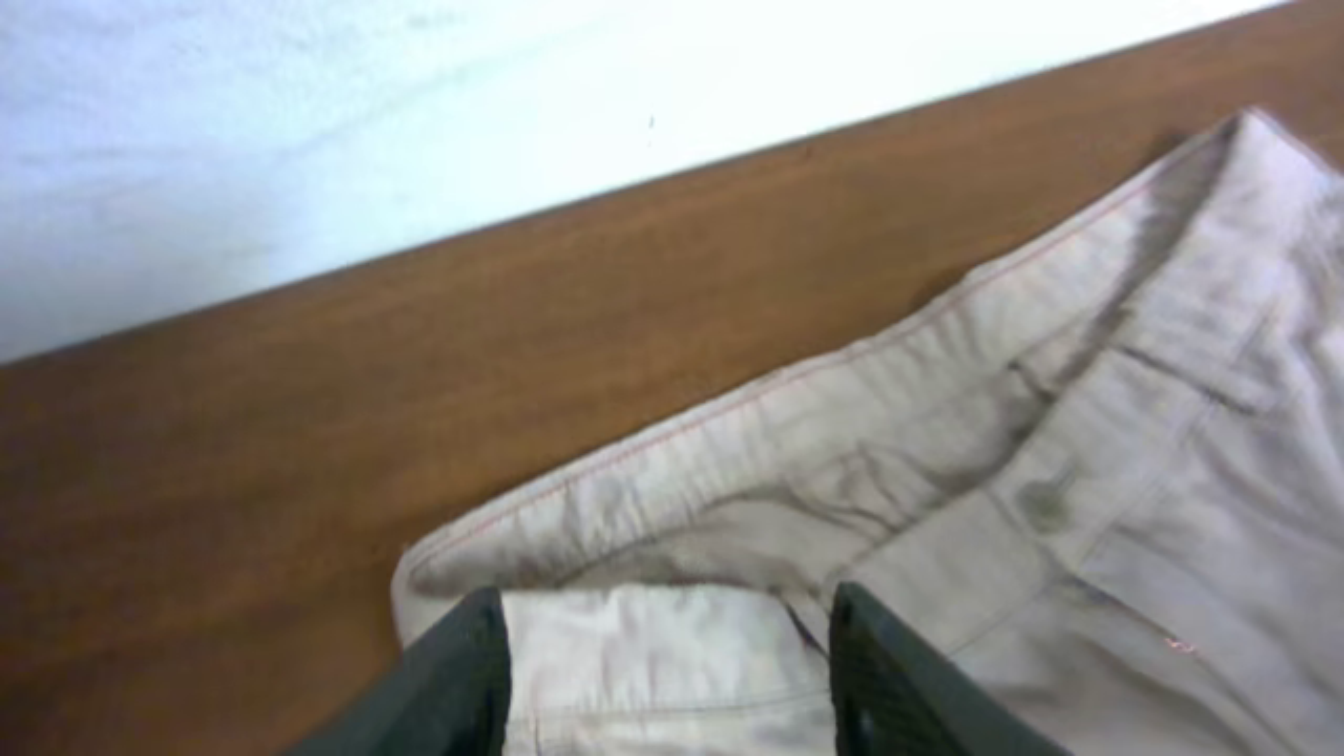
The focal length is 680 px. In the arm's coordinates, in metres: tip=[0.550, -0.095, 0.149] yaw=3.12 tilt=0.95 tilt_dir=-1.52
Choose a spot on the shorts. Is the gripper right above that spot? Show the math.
Shorts: at (673, 662)
Going straight down, the gripper lands at: (712, 693)
Gap right in the picture ~ -0.013 m
Gap up in the picture ~ 0.010 m
Picture right, in the arm's axes = (cos(yaw), sin(yaw)) = (cos(3.12), sin(3.12)) = (-1.000, 0.022)
Picture up, in the arm's axes = (-sin(yaw), cos(yaw)) = (-0.022, -1.000)
Move = gap right * picture right + gap up * picture up = -0.013 * (-1.000, 0.022) + 0.010 * (-0.022, -1.000) = (0.013, -0.010) m
New position = tip + move = (0.550, -0.095) + (0.013, -0.010) = (0.563, -0.105) m
Distance to move = sqrt(0.013**2 + (-0.010)**2) = 0.016 m
Lined up (within 0.02 m)? 0.016 < 0.02, so yes
